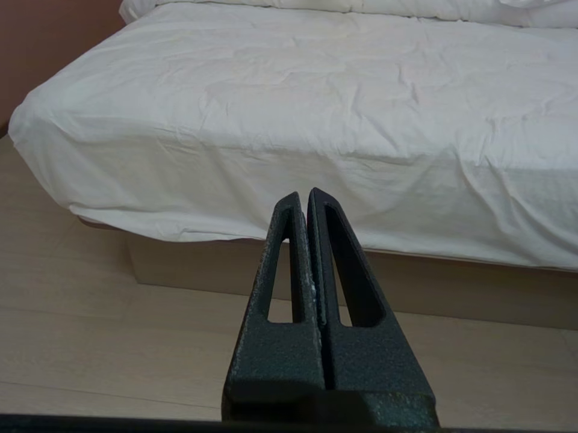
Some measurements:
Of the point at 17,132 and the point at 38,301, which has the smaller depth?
point at 17,132

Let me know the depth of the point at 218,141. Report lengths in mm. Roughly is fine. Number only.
760

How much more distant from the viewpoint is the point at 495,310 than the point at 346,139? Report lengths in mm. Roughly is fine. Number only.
346

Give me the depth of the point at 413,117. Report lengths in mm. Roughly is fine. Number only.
800

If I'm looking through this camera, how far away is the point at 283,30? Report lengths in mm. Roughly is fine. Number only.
1219

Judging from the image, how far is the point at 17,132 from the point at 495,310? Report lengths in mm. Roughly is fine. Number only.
1239

